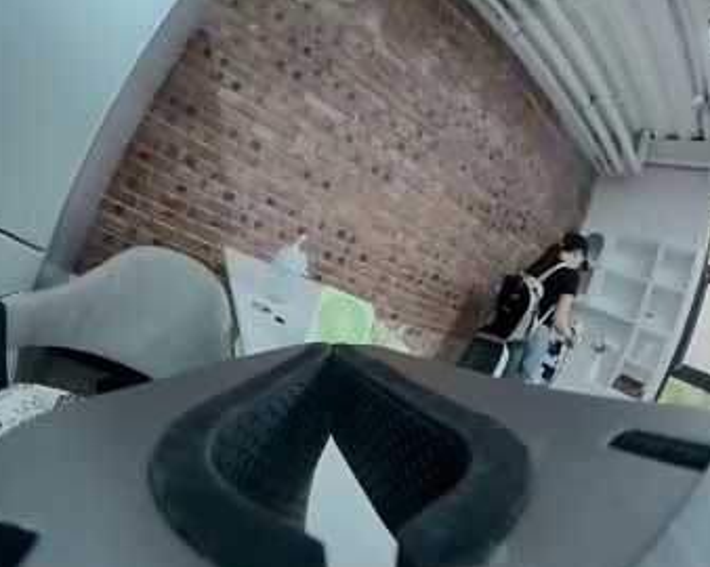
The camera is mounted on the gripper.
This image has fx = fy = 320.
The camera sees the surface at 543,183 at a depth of 221 cm.
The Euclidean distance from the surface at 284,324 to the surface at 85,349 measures 45 cm.
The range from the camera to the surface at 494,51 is 155 cm.
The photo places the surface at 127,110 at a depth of 59 cm.
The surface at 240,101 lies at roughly 105 cm from the camera.
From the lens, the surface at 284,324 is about 77 cm away.
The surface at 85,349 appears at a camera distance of 56 cm.
